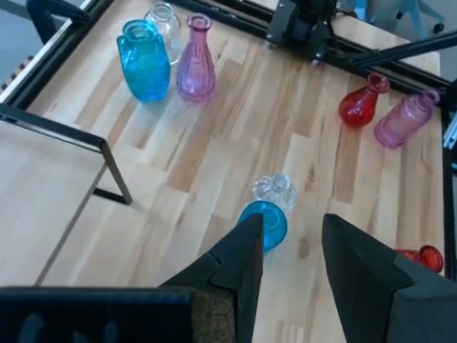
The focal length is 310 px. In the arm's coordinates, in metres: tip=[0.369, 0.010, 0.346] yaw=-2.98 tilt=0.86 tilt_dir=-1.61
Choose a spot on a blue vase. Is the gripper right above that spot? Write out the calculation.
Blue vase: at (144, 57)
Spot straight below the gripper: (218, 310)
Gap right in the image ≈ -0.142 m
Gap up in the image ≈ 0.322 m
Image right, in the arm's axes = (cos(yaw), sin(yaw)) = (cos(-2.98), sin(-2.98)) = (-0.987, -0.161)
Image up, in the arm's axes = (-sin(yaw), cos(yaw)) = (0.161, -0.987)
Move = gap right × image right + gap up × image up = -0.142 × (-0.987, -0.161) + 0.322 × (0.161, -0.987) = (0.192, -0.295) m
New position = tip + move = (0.369, 0.010) + (0.192, -0.295) = (0.561, -0.285) m
Distance to move = √(0.192² + (-0.295)²) = 0.352 m
Lined up (within 0.02 m)? 0.352 ≥ 0.02, so no
